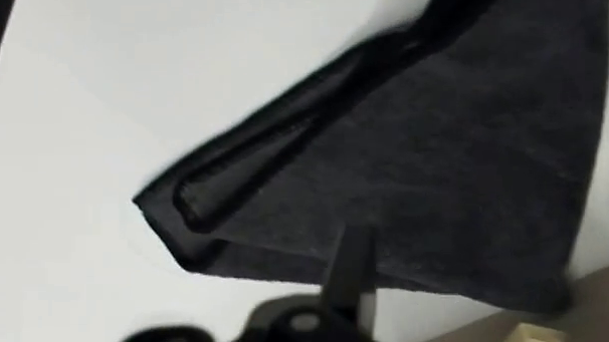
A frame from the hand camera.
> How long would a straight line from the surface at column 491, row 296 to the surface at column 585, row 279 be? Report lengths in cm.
Approx. 5.6 cm.
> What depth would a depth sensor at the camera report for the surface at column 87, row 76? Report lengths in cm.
Approx. 37.7 cm.
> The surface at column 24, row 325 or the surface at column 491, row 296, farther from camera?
The surface at column 24, row 325.
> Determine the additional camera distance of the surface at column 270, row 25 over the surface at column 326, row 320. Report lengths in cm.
Approx. 23.3 cm.
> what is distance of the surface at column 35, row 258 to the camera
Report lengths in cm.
Approx. 41.4 cm.
